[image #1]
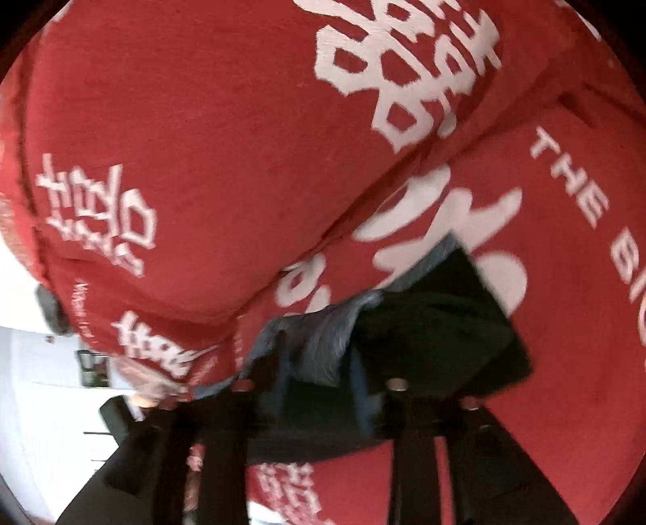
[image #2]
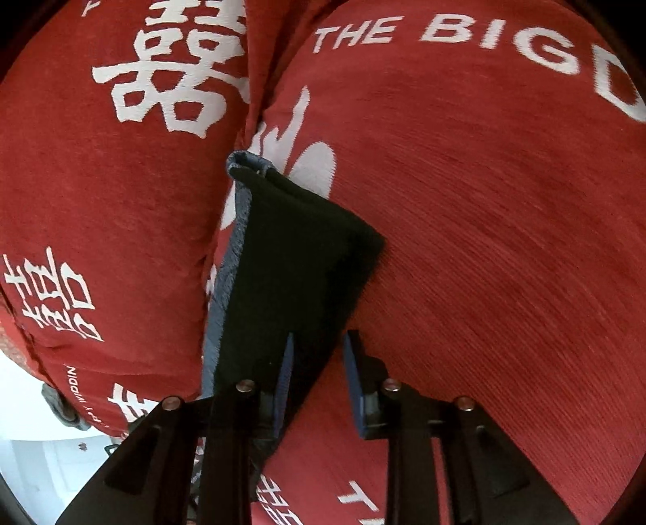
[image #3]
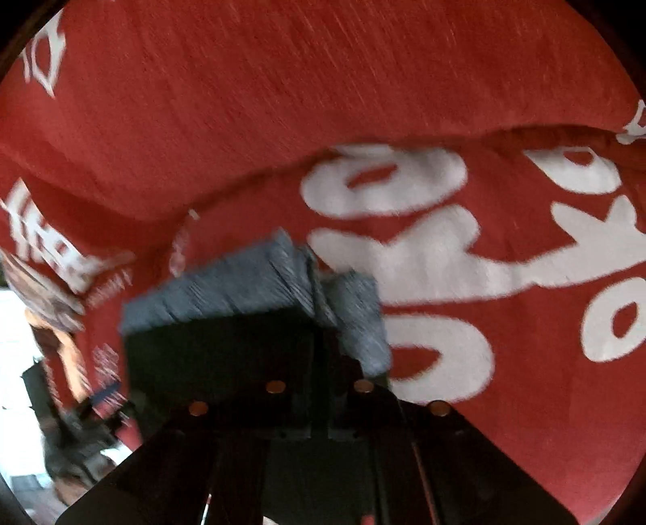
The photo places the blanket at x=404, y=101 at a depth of 11 cm.
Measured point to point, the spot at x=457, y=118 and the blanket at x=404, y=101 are 4 cm apart.
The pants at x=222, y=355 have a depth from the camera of 15 cm.
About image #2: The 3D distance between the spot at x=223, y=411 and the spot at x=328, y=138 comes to 16 cm.
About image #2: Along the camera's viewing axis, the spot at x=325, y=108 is 15 cm out.
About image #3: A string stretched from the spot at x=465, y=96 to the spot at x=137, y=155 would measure 22 cm.
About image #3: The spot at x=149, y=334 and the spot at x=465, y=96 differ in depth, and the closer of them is the spot at x=465, y=96.
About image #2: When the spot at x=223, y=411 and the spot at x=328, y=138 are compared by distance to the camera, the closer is the spot at x=223, y=411.
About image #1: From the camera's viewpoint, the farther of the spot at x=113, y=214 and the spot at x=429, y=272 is the spot at x=113, y=214.
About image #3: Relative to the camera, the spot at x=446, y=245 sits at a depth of 15 cm.
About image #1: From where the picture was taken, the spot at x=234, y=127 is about 19 cm away.
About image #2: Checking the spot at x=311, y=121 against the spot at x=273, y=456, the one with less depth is the spot at x=311, y=121.
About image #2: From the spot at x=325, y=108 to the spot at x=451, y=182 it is 11 cm.
